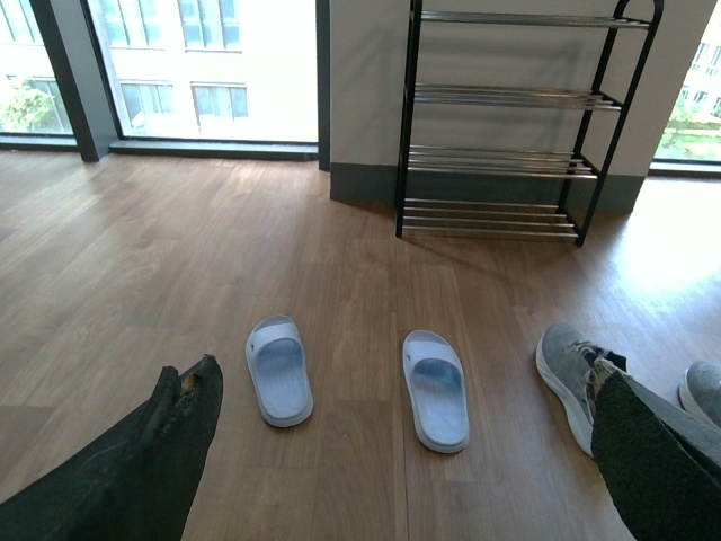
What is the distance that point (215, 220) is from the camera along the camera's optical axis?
127.7 centimetres

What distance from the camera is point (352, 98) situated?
47.18 inches

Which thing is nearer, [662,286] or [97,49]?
[662,286]

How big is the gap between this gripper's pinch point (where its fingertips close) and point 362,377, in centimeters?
67.6

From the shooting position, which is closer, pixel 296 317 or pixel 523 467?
pixel 523 467

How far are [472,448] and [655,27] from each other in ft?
3.063

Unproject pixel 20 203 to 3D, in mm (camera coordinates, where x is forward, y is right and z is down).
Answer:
(1390, -1060, -223)

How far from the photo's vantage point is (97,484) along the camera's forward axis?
62 mm

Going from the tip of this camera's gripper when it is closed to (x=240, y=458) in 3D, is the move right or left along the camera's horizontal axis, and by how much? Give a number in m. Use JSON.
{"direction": "left", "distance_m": 0.180}

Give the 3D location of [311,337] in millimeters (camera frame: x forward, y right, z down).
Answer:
(835, -90, 116)

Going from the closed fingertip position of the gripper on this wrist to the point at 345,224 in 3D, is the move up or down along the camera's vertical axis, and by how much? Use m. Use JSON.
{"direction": "up", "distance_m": 0.160}

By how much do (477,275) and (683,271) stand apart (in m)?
0.494

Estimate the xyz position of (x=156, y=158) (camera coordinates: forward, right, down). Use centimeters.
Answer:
(178.4, -81.5, -46.5)

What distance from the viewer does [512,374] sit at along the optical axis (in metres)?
0.767

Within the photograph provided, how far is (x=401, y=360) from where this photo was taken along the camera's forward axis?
0.791m

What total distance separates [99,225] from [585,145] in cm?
137.9

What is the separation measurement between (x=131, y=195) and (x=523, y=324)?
125.5 cm

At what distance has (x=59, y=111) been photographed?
187.2 cm

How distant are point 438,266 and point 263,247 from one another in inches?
17.37

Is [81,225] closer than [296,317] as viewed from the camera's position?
No

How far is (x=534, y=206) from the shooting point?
136.1cm

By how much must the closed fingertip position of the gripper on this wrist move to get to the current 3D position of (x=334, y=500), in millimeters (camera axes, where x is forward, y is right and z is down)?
(485, -43, 275)

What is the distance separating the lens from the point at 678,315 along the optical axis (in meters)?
0.903

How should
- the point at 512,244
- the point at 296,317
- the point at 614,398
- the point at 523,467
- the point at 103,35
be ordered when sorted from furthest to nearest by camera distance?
the point at 103,35
the point at 512,244
the point at 296,317
the point at 523,467
the point at 614,398

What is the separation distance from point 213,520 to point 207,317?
0.411 metres

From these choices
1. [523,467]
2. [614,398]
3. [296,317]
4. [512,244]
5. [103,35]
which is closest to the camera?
[614,398]

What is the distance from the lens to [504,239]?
1.183 meters
